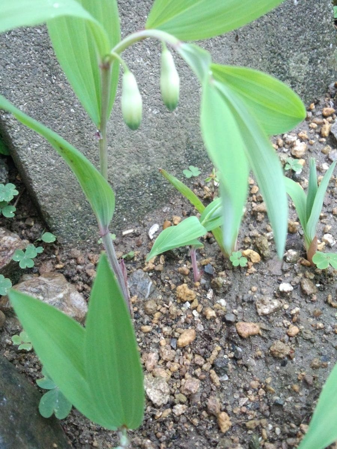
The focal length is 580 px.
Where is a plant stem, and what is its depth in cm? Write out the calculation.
Position in the image: (104, 115)
Edges: (104, 177), (106, 61)
Apparent size = √((106 − 104)² + (177 − 61)²) = 116 px
True size ≈ 4.6 cm
Distance = focal length × true size ÷ apparent size = 580 × 4.6 ÷ 116 = 23.0 cm
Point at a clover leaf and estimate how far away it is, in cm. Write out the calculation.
Position in the image: (27, 256)
Edges: (15, 261), (42, 247)
Apparent size = √((42 − 15)² + (261 − 247)²) = 30 px
True size ≈ 1.8 cm
Distance = focal length × true size ÷ apparent size = 580 × 1.8 ÷ 30 = 34.8 cm
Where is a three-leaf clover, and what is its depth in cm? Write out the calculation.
Position in the image: (52, 399)
Edges: (42, 368), (61, 419)
Apparent size = √((61 − 42)² + (419 − 368)²) = 54 px
True size ≈ 2.6 cm
Distance = focal length × true size ÷ apparent size = 580 × 2.6 ÷ 54 = 27.9 cm
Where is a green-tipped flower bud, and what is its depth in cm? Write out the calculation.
Position in the image: (169, 81)
Edges: (165, 47), (171, 110)
Apparent size = √((171 − 165)² + (110 − 47)²) = 63 px
True size ≈ 2.2 cm
Distance = focal length × true size ÷ apparent size = 580 × 2.2 ÷ 63 = 20.3 cm
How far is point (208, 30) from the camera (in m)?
0.215
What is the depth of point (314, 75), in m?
0.436
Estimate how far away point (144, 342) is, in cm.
32.9
